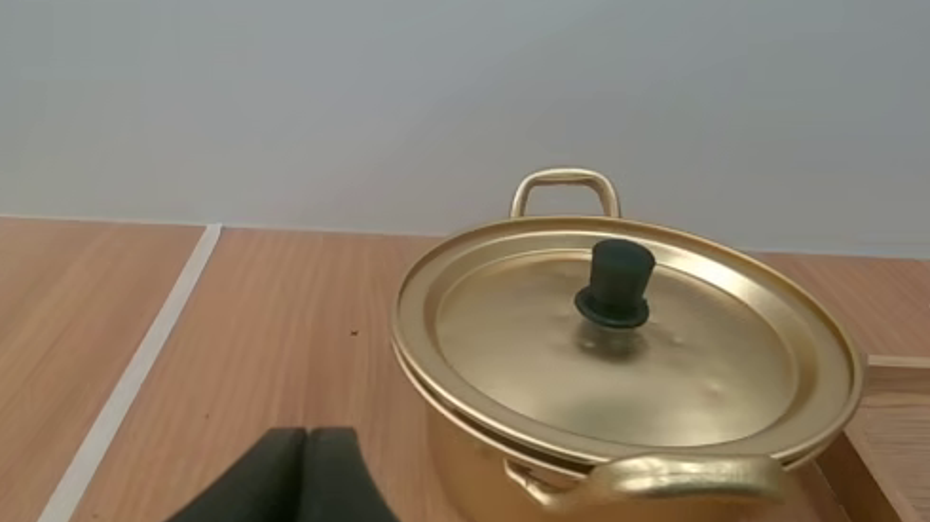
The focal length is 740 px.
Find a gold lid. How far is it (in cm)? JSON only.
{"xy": [739, 367], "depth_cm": 26.1}
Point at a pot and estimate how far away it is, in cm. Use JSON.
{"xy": [625, 378], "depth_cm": 25.2}
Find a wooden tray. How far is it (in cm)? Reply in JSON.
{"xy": [908, 473], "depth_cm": 30.4}
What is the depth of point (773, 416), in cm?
23.9
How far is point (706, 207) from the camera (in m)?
0.474
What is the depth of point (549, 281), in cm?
30.7
